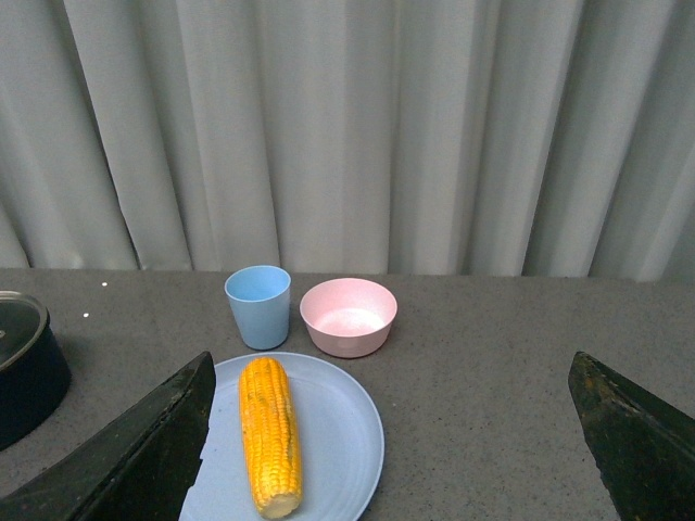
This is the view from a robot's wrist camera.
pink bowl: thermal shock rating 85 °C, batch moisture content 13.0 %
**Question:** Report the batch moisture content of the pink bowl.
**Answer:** The batch moisture content of the pink bowl is 13.0 %.

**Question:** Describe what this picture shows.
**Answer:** A robot gripper's two dark fingers reach toward a gray table holding an ear of corn on a pale blue plate, a blue cup, a pink bowl and a dark pot, with a gray curtain behind.

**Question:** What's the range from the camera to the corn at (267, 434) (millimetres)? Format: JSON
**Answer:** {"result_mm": 369}

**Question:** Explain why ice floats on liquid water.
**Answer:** Ice floats because it is less dense than liquid water.

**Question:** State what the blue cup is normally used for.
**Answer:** Holding drinks

